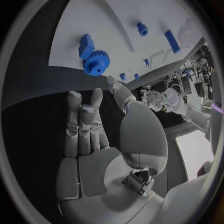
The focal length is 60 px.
Question: Depth to the point at [82, 48], please.
Answer: 65 mm.

Question: The blue gear located at [96, 63] is less than 300 mm from camera, true?
Answer: yes

Question: I'm wondering how far the point at [103, 84] is from the blue gear located at [96, 63].
Answer: Straight line: 196 mm.

Question: So how far away from us is the point at [103, 84] in this picture?
Answer: Approximately 304 mm.

Question: What distance is the point at [148, 50] from the camera at?
Answer: Maybe 124 mm.

